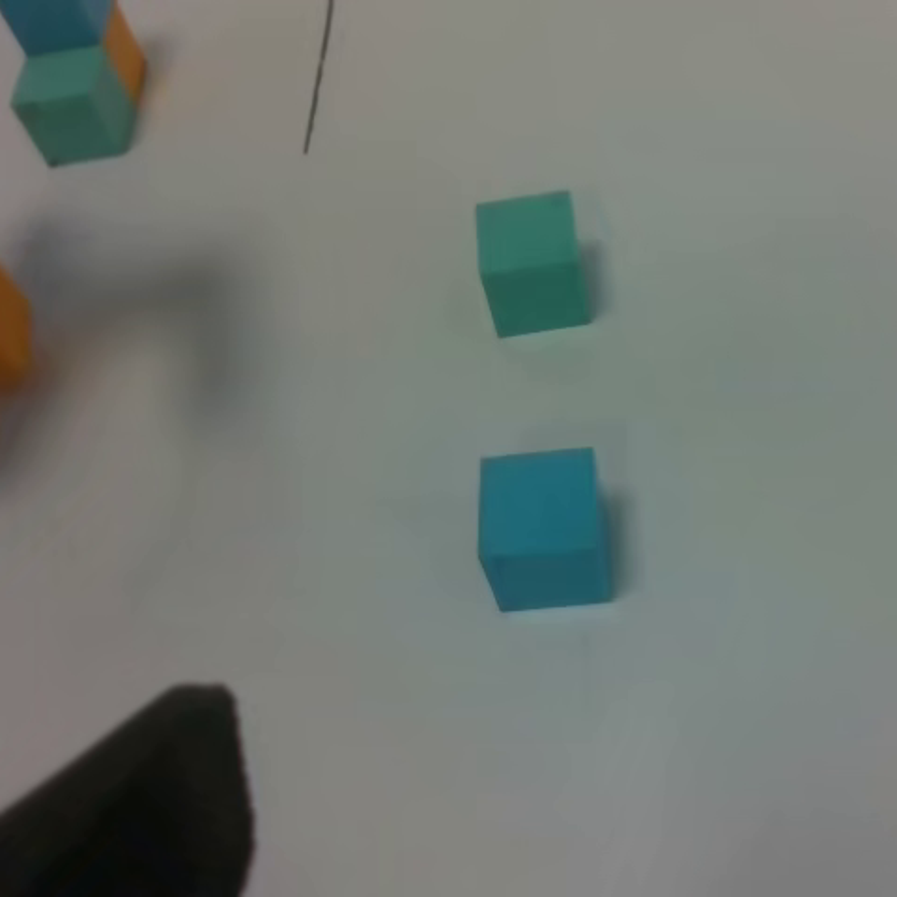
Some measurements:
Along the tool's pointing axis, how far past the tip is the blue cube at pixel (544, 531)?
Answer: Estimated 23.3 cm.
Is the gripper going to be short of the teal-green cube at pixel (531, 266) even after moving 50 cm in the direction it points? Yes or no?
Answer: No
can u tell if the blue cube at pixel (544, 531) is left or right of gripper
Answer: Pretty sure it's left.
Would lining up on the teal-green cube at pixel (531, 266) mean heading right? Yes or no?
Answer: No
